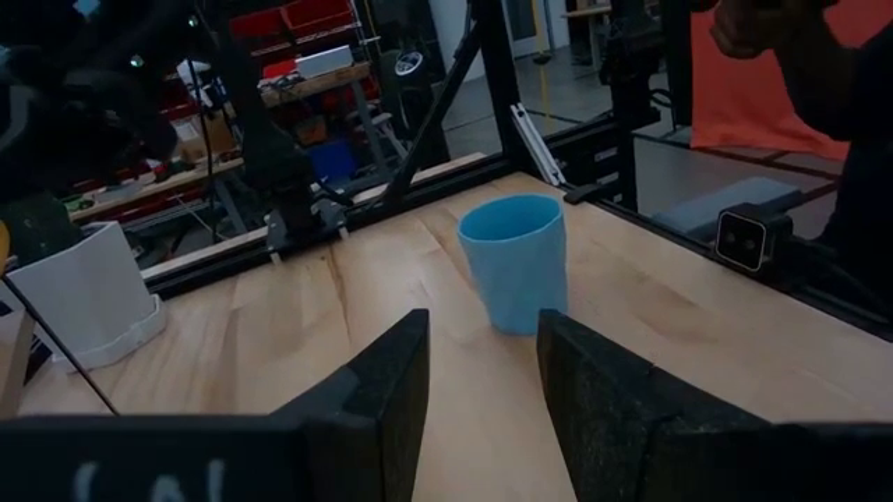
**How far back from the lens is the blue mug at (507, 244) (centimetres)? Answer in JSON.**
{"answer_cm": 33.8}

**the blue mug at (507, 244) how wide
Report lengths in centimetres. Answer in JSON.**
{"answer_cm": 7.5}

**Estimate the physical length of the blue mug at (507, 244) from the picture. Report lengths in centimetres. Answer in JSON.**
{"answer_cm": 12.3}

